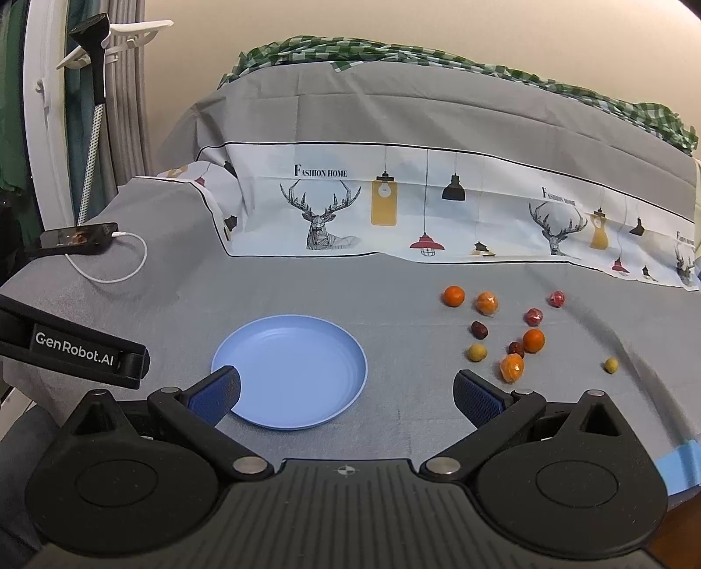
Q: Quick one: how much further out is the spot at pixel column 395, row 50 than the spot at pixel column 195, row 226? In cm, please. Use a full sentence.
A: The depth gap between the spot at pixel column 195, row 226 and the farther spot at pixel column 395, row 50 is 11.5 centimetres.
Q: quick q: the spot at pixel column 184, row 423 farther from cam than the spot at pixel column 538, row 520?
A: yes
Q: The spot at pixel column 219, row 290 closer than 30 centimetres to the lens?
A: no
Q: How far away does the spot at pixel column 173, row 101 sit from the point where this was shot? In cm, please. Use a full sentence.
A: The z-distance from the camera to the spot at pixel column 173, row 101 is 85.2 centimetres.
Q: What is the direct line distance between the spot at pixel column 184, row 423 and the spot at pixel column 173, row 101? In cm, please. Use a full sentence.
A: In the real scene, the spot at pixel column 184, row 423 and the spot at pixel column 173, row 101 are separated by 117.2 centimetres, point to point.
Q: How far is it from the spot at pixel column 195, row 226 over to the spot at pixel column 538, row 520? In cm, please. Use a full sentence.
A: The estimated distance from the spot at pixel column 538, row 520 to the spot at pixel column 195, row 226 is 63.5 centimetres.
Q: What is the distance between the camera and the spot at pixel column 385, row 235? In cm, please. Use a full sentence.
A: The distance from the camera to the spot at pixel column 385, row 235 is 74.8 centimetres.
